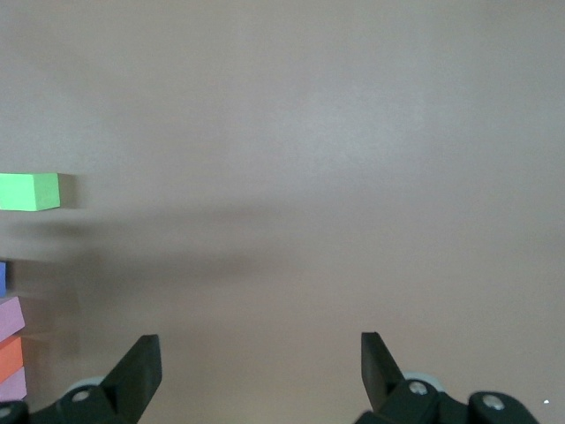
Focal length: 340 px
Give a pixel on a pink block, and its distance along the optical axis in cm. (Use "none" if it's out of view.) <10, 319>, 60.0 cm
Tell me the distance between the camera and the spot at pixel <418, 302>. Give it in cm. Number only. 62.3
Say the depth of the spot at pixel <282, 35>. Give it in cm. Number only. 56.3
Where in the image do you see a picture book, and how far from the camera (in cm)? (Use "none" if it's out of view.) none
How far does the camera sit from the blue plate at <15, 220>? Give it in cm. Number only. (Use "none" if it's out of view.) none
